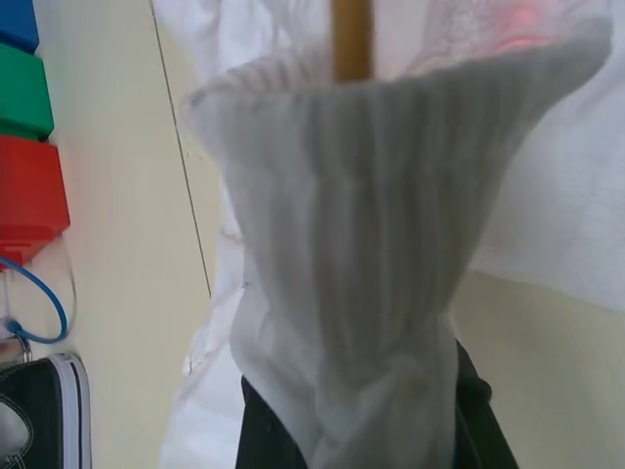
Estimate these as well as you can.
- From the camera, how far is pixel x=374, y=391 (inches)? Leave out the unit.
= 2.5
- Give me the range from the camera to pixel x=421, y=320. Use inches. Leave out the unit.
= 2.8
- Estimate the distance from the camera to pixel x=322, y=351. Use inches. Leave out the unit.
= 2.5
- What's the camera's distance to pixel x=564, y=451 (inches)? Leave out the unit.
= 5.5
- I need to know which of pixel x=175, y=141 and pixel x=540, y=289 is farther from the camera.
= pixel x=175, y=141
- What distance separates pixel x=238, y=121 from the camera (inches)? Leave out the unit.
= 3.3
